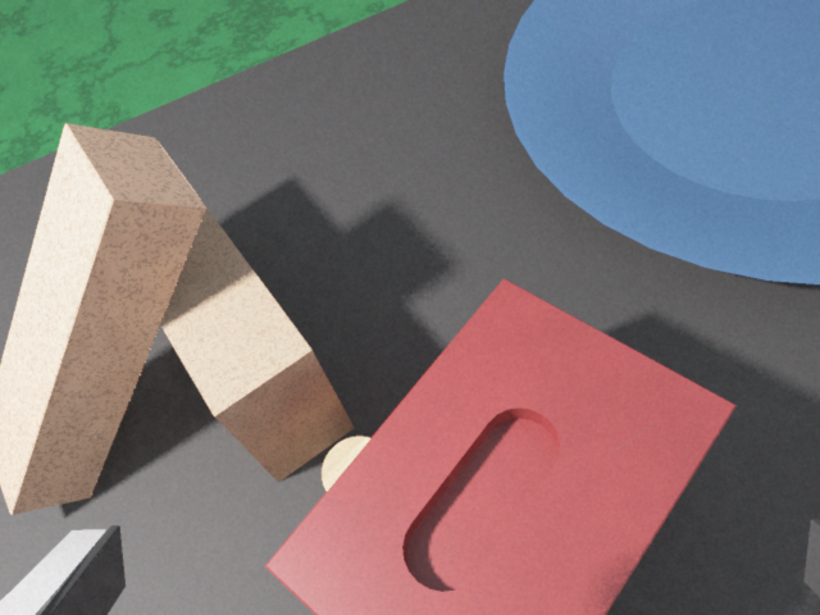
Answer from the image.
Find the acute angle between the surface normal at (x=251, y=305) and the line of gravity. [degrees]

0°.

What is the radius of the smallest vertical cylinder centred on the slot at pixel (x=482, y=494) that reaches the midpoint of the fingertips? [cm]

3.6 centimeters.

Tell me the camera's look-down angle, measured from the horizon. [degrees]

57°.

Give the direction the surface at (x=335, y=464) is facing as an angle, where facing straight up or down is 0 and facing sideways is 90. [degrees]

0°.

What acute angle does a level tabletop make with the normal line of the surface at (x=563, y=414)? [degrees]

90°.

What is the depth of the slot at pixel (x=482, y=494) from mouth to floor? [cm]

0.9 centimeters.

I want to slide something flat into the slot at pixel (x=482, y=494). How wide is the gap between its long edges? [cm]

2.3 centimeters.

